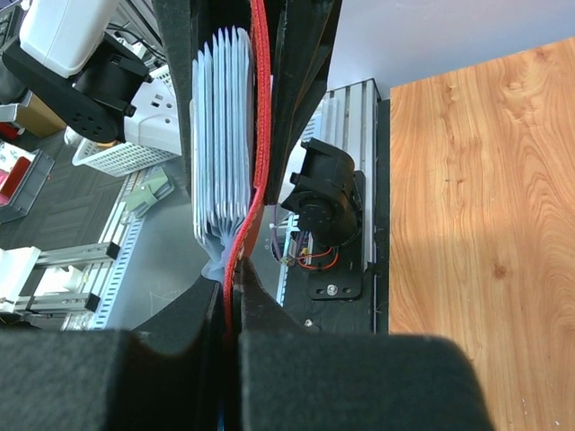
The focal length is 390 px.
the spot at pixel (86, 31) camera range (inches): 11.9
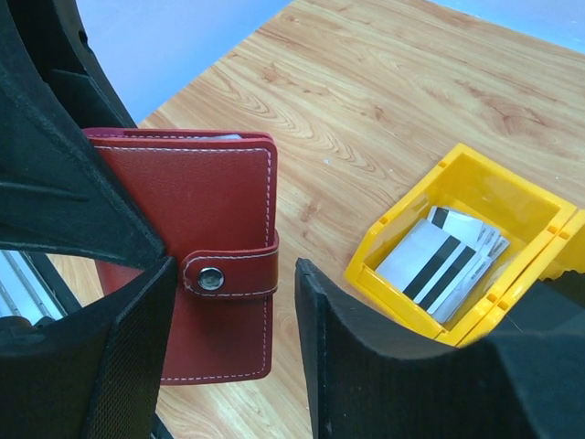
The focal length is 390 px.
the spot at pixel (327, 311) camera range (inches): 3.8
